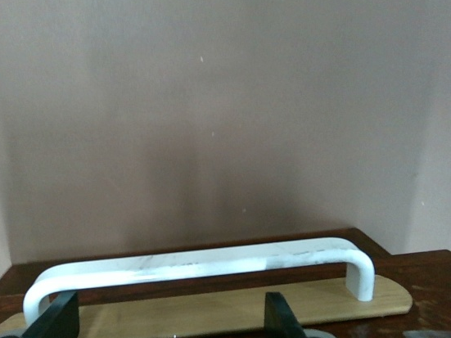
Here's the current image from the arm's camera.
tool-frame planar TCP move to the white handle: Right by 0.6in / up by 1.2in.
